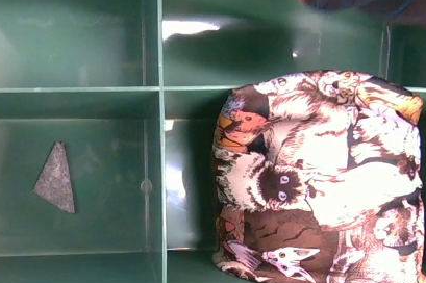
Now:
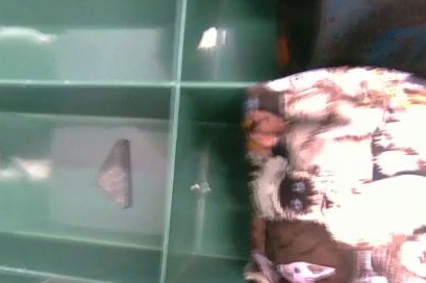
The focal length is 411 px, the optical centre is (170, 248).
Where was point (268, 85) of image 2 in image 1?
moved
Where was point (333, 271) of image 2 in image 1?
moved
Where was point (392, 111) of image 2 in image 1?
moved
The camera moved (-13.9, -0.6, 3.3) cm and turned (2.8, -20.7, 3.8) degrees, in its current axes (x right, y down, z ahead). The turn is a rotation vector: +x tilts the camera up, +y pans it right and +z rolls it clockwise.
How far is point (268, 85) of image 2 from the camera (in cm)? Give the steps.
Same point in image 1: it moved, so can't triangulate
Depth: about 10.9 cm
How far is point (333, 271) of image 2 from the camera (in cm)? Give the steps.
Same point in image 1: it moved, so can't triangulate
Depth: about 11.1 cm
